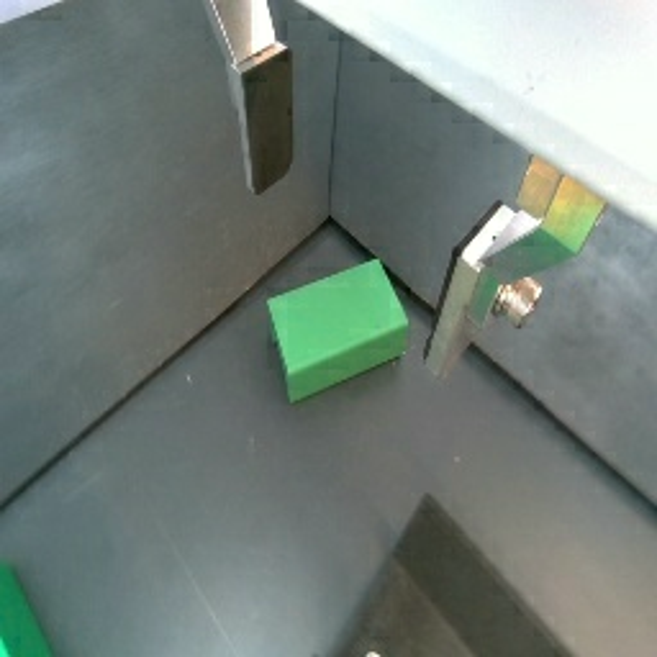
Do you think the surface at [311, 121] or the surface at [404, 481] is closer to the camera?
surface at [404, 481]
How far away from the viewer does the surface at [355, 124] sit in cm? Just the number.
40
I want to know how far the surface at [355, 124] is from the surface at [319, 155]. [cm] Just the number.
4
